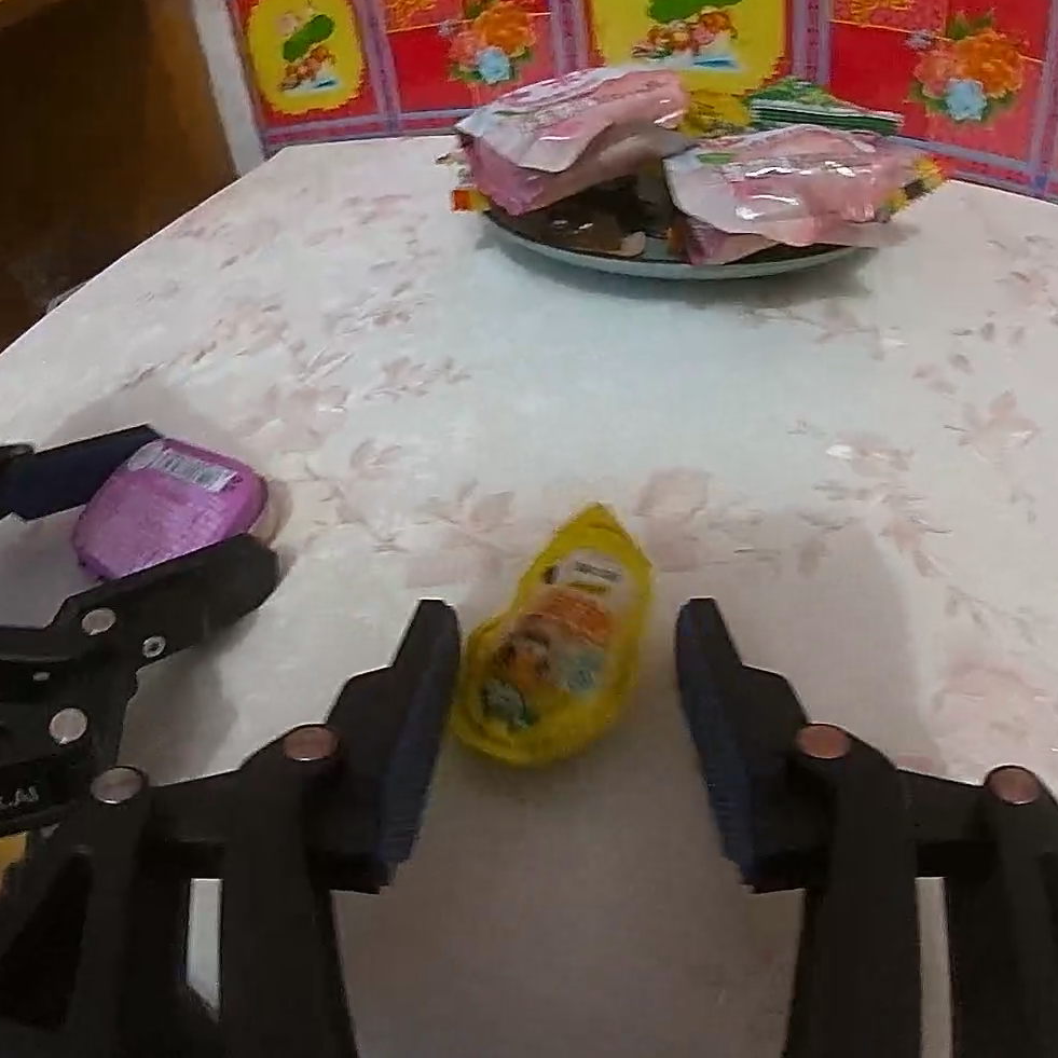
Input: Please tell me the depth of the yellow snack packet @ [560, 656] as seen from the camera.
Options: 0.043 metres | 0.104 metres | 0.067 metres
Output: 0.104 metres
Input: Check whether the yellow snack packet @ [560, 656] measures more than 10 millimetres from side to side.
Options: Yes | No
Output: Yes
